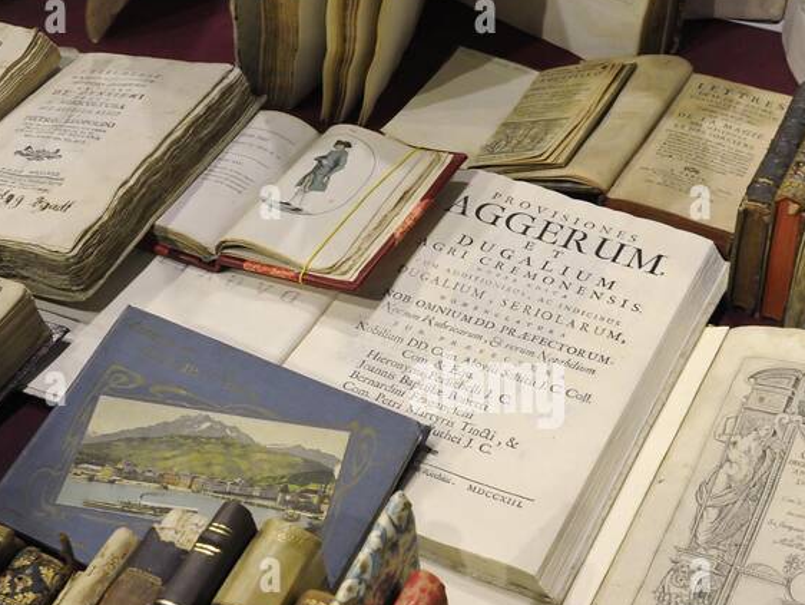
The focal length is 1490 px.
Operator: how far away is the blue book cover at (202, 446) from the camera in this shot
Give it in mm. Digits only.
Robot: 640
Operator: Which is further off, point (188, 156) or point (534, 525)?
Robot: point (188, 156)
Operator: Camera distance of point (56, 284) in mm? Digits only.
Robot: 719
